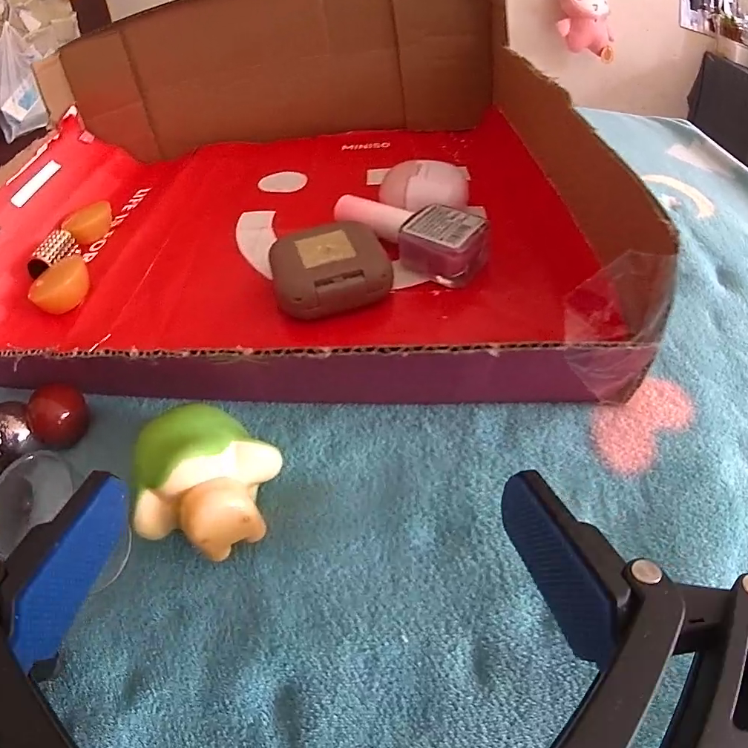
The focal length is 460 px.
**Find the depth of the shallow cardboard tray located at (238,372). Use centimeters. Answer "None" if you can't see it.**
13.7 cm

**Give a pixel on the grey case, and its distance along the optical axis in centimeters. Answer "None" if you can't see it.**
(327,271), 17.7 cm

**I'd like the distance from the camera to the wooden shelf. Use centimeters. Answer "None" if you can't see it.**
None

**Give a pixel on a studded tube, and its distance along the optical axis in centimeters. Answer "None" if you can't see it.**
(56,253), 23.8 cm

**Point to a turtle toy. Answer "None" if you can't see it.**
(201,483)

